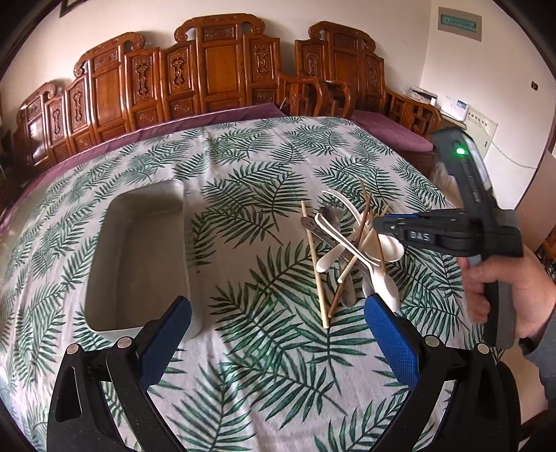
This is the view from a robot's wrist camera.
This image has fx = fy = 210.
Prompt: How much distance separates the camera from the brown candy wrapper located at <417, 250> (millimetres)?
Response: I can't spot any brown candy wrapper.

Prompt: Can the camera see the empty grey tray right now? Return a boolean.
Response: True

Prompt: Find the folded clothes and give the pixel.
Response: I don't see the folded clothes anywhere in the frame.

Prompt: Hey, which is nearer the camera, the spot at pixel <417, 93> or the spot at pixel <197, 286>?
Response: The spot at pixel <197, 286>

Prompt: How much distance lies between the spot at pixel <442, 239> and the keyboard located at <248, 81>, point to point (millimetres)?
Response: I can't tell, because I don't see any keyboard.

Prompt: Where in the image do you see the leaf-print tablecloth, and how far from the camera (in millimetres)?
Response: <264, 167>, 392 millimeters

